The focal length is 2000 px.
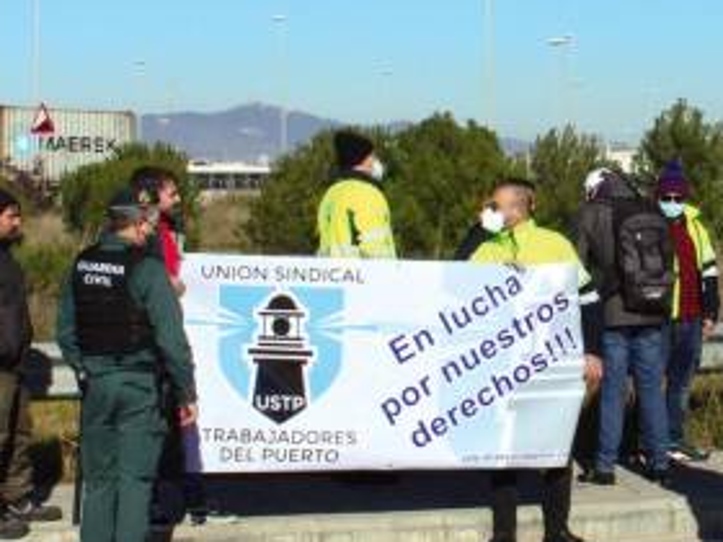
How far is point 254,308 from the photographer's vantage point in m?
11.4

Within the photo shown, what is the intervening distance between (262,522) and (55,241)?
2928 cm

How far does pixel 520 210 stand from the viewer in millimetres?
11818

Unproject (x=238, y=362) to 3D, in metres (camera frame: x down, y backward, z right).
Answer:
(0.51, -11.39, -0.67)

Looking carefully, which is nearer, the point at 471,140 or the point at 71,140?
the point at 471,140

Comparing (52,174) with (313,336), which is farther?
(52,174)

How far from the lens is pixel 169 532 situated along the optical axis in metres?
10.9

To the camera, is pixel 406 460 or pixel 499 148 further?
pixel 499 148

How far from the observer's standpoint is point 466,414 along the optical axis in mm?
11572

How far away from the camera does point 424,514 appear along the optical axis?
37.7 ft

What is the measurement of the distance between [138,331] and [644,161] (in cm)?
2636

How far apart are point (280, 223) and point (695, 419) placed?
2177 centimetres

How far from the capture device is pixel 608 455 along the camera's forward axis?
12.7m

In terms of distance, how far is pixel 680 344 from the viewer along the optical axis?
1312 cm

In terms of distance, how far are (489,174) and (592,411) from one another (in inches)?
925

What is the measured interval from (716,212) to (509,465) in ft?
74.2

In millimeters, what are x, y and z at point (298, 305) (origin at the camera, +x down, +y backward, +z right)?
(196, -11491, -351)

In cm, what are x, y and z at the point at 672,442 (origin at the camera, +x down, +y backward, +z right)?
(121, -1388, 217)

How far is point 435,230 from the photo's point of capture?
3645cm

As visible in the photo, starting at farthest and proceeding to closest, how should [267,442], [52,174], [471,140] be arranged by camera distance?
[52,174] > [471,140] > [267,442]

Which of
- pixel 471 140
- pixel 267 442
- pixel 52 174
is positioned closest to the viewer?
pixel 267 442

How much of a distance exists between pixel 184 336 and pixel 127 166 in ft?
91.8

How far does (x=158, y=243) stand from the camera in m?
10.9
